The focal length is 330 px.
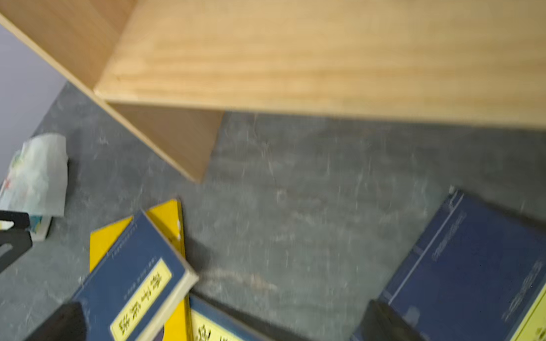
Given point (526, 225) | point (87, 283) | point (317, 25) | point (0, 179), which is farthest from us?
point (0, 179)

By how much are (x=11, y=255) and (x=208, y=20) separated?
0.251 metres

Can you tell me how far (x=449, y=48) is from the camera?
191mm

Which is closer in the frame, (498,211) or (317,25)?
(317,25)

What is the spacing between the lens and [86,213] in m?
0.505

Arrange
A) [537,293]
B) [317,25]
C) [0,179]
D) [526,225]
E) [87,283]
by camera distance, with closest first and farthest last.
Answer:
[317,25]
[537,293]
[526,225]
[87,283]
[0,179]

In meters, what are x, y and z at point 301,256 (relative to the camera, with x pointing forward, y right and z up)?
(0.388, 0.028, -0.087)

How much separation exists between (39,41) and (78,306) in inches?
8.90

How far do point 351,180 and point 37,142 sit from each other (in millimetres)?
506

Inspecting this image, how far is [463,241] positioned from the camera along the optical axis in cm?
34.1

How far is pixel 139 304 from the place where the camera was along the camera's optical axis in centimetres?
38.0

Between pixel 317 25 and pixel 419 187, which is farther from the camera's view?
pixel 419 187

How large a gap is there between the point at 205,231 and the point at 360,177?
0.199m

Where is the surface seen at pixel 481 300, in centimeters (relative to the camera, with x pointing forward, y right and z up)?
(32.1, 16.9, -9.8)

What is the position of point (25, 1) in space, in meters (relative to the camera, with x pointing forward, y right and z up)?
(0.212, -0.185, 0.118)

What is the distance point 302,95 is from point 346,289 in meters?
0.226

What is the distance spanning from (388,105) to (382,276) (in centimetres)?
21.7

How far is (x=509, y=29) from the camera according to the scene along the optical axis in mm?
186

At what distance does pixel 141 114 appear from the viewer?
0.339 m

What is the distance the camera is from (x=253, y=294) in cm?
38.7

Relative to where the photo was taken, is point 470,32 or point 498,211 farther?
point 498,211

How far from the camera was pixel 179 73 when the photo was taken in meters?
0.250

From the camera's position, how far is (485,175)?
0.370 metres
